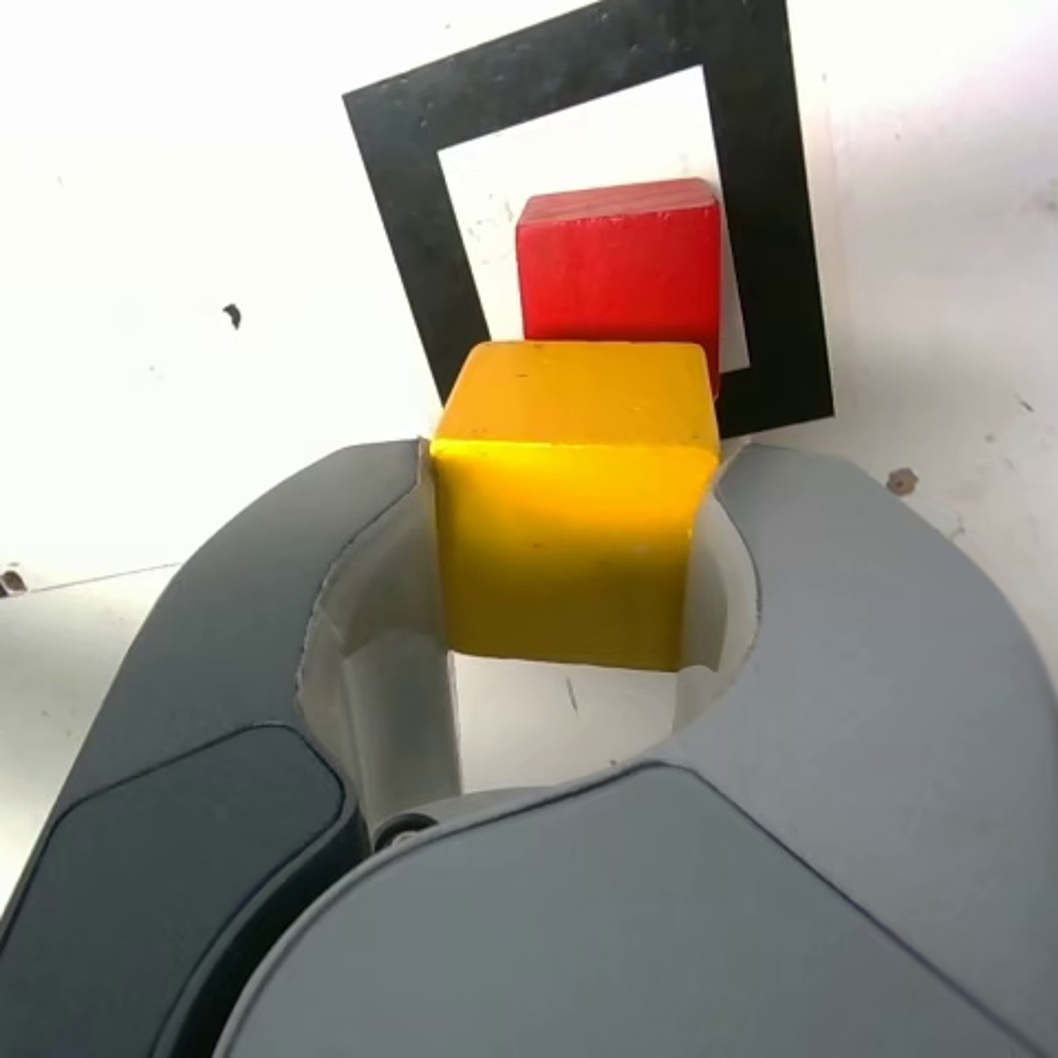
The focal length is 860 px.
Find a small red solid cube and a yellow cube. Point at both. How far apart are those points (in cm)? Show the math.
Small red solid cube: at (618, 263), depth ~ 16.8 cm
Yellow cube: at (600, 585), depth ~ 11.9 cm
Gap across the image ~ 6.1 cm
Depth gap = 16.8 - 11.9 = 4.9 cm
Straight-line distance = sqrt(gap across the image**2 + depth gap**2) = sqrt(6.1**2 + 4.9**2) = 7.8 cm
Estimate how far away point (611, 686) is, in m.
0.271
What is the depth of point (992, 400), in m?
0.209
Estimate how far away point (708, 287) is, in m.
0.167
